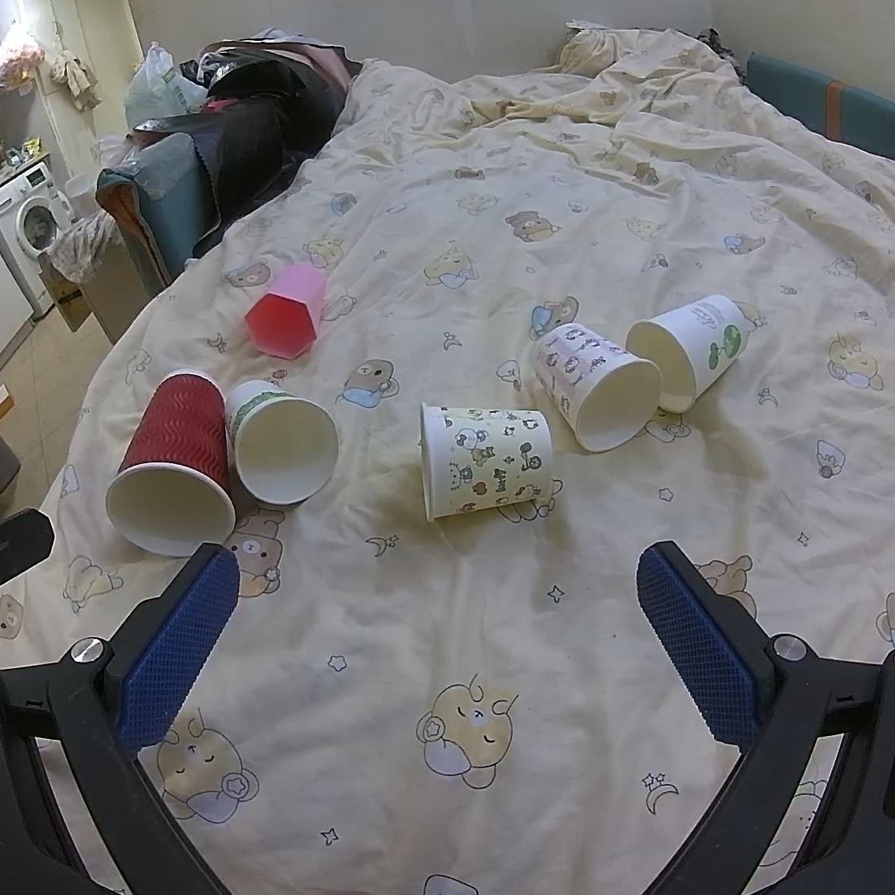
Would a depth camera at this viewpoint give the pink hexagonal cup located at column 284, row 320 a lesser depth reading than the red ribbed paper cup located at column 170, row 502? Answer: No.
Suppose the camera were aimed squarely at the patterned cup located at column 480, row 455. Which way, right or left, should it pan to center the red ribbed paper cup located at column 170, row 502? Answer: Left.
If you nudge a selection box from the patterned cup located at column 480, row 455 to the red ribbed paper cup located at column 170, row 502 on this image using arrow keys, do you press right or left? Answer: Left.
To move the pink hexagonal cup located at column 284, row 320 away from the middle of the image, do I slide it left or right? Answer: Left.
